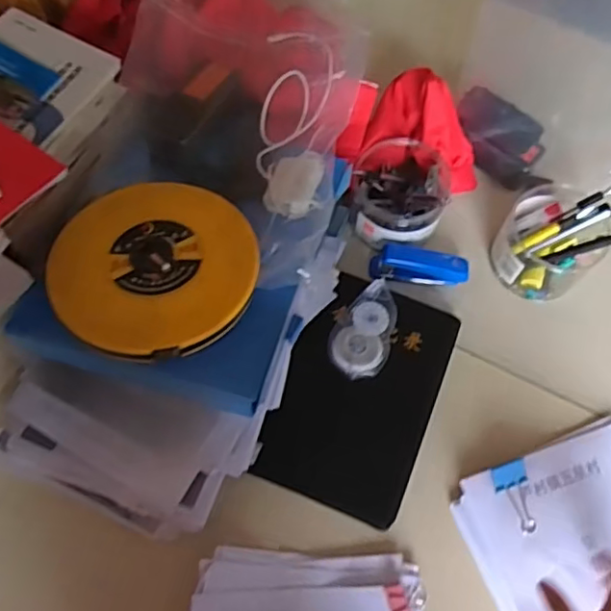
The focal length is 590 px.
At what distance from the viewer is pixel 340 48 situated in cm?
68.2

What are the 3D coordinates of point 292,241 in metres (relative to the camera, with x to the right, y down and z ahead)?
(-0.012, -0.063, 0.580)

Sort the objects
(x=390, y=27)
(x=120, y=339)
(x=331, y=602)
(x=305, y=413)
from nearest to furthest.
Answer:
(x=120, y=339) → (x=331, y=602) → (x=305, y=413) → (x=390, y=27)

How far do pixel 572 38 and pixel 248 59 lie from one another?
0.452 m

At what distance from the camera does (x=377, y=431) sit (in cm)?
64.3

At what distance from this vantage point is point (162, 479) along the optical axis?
584 millimetres

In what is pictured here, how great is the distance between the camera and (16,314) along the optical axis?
1.728ft

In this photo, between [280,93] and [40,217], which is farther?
[280,93]

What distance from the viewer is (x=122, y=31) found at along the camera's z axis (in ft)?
2.317

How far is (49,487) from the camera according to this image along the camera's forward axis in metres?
0.624

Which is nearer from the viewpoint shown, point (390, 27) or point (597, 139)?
point (597, 139)

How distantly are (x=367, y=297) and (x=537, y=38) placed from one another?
47.6 cm

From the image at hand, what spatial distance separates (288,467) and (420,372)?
0.592 feet

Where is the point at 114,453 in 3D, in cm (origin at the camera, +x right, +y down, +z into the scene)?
(-19.0, 14.8, 59.0)

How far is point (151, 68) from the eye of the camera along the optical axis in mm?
656

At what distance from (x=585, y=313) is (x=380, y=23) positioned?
0.548m

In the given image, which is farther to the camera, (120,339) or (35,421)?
(35,421)

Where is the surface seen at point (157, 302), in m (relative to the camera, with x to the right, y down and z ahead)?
(-0.130, -0.003, 0.517)

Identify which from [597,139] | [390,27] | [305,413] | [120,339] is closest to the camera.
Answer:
[120,339]

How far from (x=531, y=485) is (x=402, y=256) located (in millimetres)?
296

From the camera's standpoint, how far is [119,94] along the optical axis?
0.627 m

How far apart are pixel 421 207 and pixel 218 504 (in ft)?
1.374

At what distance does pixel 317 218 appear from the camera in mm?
606
